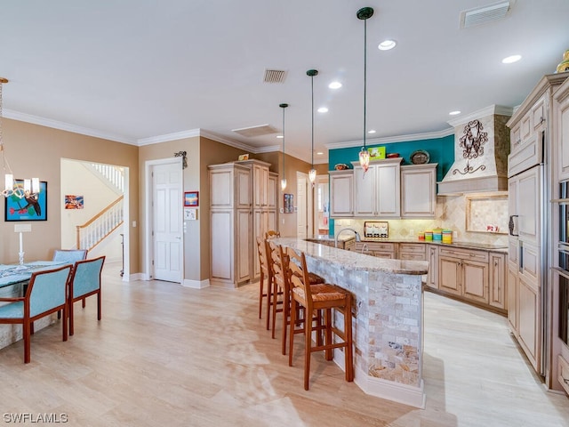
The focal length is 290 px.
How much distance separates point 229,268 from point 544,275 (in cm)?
440

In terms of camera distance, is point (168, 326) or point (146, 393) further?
point (168, 326)

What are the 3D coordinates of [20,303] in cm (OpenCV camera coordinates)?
(-270, 92, 302)

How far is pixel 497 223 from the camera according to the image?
15.0 ft

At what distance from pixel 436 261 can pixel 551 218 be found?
9.07 feet

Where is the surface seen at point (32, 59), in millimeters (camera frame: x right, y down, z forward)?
(-2385, -1460, 2789)

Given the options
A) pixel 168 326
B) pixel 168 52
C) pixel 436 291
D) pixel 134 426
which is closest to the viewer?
pixel 134 426

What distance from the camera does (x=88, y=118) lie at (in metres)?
4.57

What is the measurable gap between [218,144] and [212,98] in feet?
6.76

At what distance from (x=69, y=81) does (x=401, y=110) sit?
4.20 metres

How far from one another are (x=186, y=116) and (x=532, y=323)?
4860 mm

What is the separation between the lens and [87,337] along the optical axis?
10.8ft

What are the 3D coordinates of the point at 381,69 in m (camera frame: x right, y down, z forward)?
(1.00, -1.48, 3.03)

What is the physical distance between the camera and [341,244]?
429cm

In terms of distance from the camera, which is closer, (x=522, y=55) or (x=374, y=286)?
(x=374, y=286)

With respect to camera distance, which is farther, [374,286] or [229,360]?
[229,360]

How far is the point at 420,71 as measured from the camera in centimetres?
308

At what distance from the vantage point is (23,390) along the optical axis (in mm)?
2314

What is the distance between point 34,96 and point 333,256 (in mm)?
4136

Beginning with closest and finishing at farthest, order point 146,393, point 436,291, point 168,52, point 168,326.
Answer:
point 146,393, point 168,52, point 168,326, point 436,291

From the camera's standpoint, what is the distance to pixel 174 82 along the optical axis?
10.9 ft

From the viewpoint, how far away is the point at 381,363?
2197 millimetres

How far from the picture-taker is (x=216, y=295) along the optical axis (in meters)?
4.91
